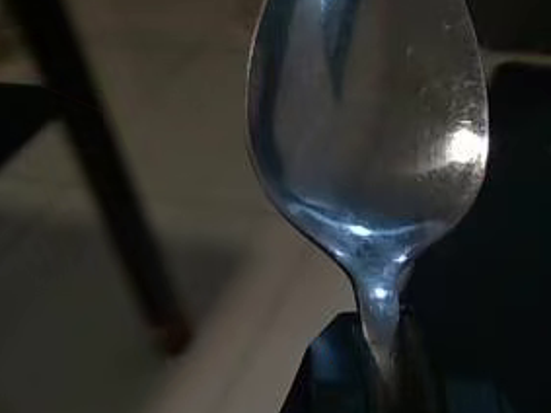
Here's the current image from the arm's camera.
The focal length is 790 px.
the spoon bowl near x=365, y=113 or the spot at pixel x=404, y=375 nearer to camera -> spot at pixel x=404, y=375
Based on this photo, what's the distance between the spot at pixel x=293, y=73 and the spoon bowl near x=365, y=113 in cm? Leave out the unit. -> 1.3
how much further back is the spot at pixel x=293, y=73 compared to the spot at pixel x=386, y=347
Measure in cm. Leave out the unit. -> 2.9
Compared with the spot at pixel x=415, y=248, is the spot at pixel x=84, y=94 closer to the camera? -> No.
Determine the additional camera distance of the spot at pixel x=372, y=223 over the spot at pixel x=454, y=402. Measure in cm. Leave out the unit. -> 3.8
